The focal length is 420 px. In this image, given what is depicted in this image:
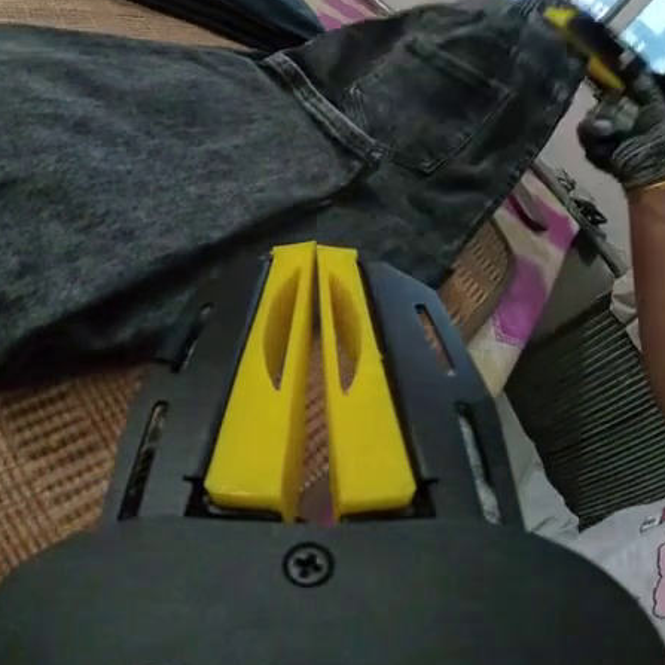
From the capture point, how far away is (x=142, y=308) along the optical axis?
17.0cm

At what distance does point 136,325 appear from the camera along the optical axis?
6.51 inches

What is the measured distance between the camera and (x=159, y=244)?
0.181 metres

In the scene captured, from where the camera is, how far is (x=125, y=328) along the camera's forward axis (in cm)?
16.2

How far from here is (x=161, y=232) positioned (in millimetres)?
185

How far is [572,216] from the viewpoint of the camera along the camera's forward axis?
35.08 inches
